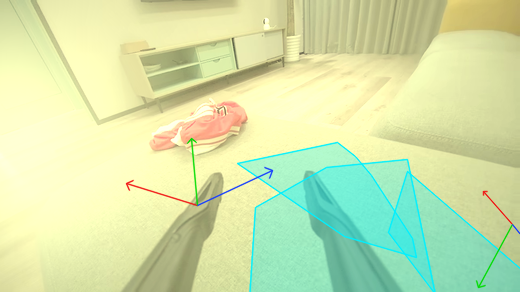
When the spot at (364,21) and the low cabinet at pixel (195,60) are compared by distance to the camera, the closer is the low cabinet at pixel (195,60).
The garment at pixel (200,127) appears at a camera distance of 0.35 meters.
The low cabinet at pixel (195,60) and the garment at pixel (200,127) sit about 1.94 meters from each other.
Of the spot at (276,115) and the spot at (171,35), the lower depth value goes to the spot at (276,115).
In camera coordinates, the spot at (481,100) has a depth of 0.44 meters.
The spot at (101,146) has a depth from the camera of 1.41 meters.
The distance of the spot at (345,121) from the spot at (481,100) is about 0.81 meters.
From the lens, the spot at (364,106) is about 1.40 meters away.
